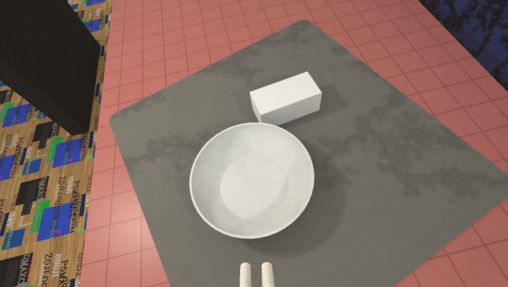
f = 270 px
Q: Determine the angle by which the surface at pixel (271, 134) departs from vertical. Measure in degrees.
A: 32°
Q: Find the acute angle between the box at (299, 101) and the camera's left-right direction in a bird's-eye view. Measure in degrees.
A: 20°
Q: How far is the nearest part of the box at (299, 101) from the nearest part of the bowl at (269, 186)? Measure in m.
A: 0.013 m
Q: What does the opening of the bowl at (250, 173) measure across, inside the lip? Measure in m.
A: 0.160 m
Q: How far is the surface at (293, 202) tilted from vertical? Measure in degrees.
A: 46°
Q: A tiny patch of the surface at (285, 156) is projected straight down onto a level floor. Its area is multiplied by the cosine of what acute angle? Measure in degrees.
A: 42°
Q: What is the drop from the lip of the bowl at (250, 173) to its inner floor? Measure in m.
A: 0.039 m
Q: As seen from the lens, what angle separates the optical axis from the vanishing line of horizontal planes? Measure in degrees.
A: 59°
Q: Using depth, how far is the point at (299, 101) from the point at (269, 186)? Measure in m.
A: 0.135 m
